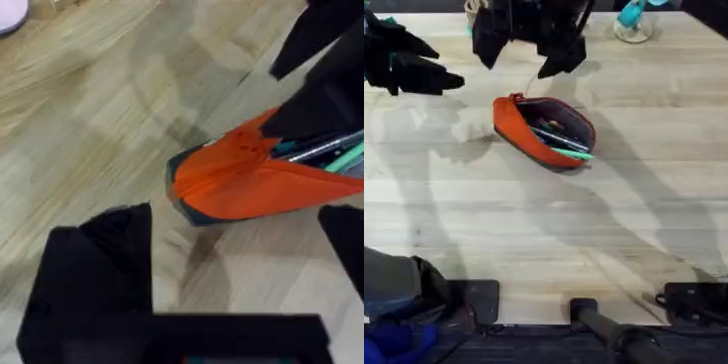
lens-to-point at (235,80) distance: 45.3 cm
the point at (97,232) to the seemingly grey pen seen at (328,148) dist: 32.5 cm
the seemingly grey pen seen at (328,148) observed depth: 39.9 cm
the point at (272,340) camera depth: 8.4 cm
